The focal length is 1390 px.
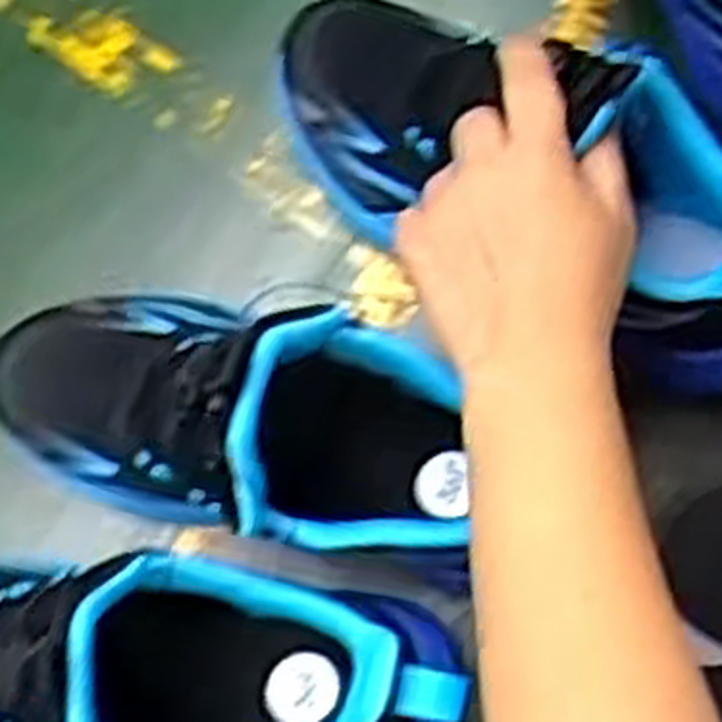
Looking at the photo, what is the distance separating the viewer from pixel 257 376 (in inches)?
18.10

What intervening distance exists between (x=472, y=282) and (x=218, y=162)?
0.22m

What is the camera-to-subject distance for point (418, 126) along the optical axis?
0.55 m

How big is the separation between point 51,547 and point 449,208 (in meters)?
0.25

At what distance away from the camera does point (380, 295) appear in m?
0.62

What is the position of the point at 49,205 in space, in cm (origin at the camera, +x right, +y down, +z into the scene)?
(-14.1, -7.1, 65.5)

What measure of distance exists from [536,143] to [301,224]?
0.18 metres

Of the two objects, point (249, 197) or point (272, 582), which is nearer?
point (272, 582)

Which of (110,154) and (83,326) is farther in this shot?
(110,154)

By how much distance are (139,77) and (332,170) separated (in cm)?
11.8

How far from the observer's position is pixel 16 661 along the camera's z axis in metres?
0.47

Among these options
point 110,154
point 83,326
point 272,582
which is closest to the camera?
point 272,582

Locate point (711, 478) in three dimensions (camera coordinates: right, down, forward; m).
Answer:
(0.152, 0.051, 0.591)

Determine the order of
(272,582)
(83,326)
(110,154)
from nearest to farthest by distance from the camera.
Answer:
(272,582) → (83,326) → (110,154)

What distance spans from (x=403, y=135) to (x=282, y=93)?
8.1 cm

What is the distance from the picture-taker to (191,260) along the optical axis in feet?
2.08

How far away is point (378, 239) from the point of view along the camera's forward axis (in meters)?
0.61

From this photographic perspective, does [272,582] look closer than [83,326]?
Yes

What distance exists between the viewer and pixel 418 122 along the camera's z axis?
55.2 centimetres

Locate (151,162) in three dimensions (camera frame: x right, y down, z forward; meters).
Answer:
(-0.094, -0.090, 0.650)

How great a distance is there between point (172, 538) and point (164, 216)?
145mm

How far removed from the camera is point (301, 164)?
2.051 ft

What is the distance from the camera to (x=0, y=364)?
0.58 metres
